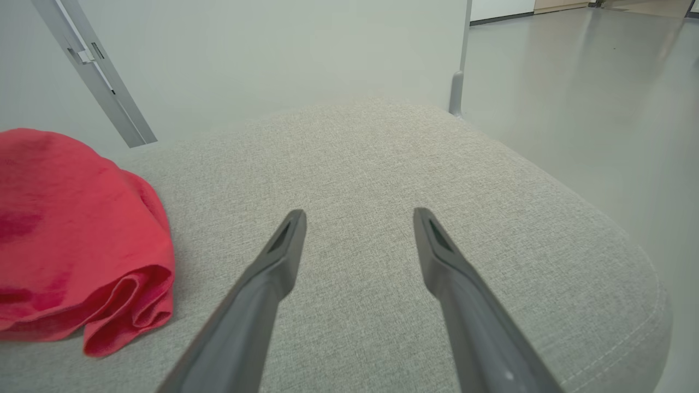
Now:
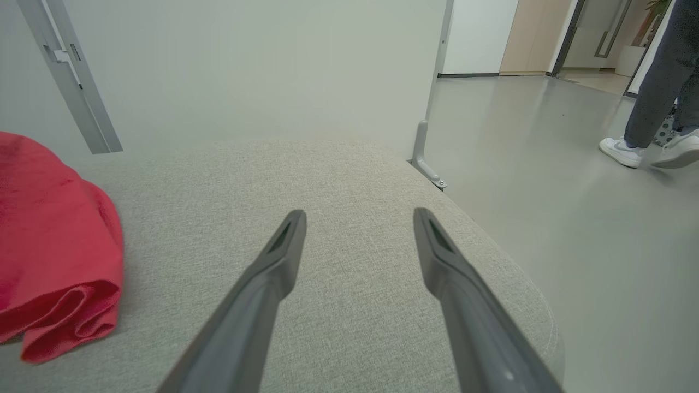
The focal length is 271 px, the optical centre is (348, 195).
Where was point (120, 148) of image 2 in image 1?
[154, 138]
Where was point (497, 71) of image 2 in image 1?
[531, 9]
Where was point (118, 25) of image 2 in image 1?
[132, 15]
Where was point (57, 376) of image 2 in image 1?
[122, 369]
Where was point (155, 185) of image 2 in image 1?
[193, 168]
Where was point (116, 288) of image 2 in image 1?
[168, 273]
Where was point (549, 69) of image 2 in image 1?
[592, 0]
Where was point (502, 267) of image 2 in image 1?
[591, 216]
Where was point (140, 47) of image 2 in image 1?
[157, 35]
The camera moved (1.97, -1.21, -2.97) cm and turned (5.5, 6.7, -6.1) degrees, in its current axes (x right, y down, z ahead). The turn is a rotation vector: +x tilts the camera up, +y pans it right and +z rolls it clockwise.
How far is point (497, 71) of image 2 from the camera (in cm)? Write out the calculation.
Same point in image 1: (531, 9)
Lens distortion: too large to triangulate
Estimated depth ≈ 361.7 cm
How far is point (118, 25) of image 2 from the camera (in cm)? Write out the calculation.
Same point in image 1: (132, 15)
Lens distortion: too large to triangulate
Estimated depth ≈ 58.1 cm
